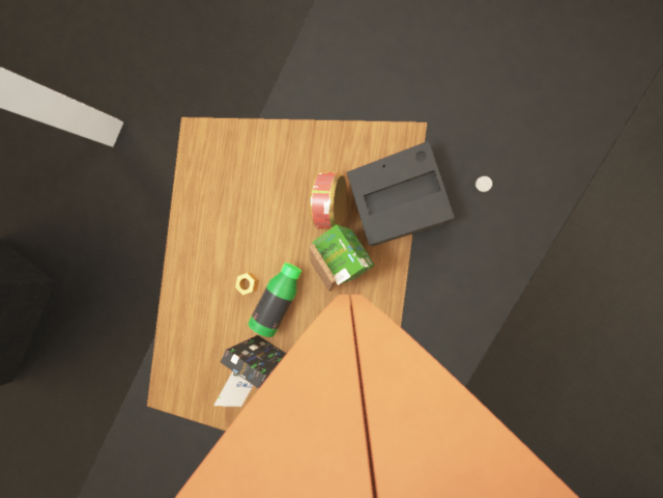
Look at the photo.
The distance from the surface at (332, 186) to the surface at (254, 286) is 225 millimetres.
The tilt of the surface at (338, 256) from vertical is 90°.
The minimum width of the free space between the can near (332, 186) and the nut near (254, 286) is 147 millimetres.
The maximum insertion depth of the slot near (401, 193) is 9 millimetres.
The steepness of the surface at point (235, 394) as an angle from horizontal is 54°.
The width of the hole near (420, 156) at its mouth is 15 millimetres.
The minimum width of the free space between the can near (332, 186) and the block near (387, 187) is 6 millimetres.
